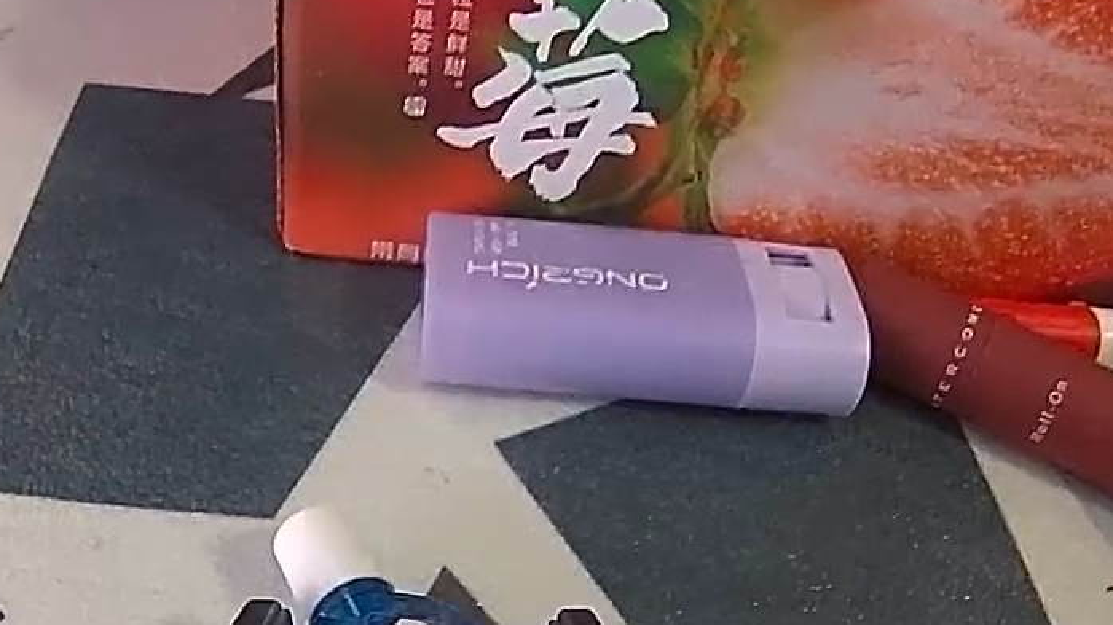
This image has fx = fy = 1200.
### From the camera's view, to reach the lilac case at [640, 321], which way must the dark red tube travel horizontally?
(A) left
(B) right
A

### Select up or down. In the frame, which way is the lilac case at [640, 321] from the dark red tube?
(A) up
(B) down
A

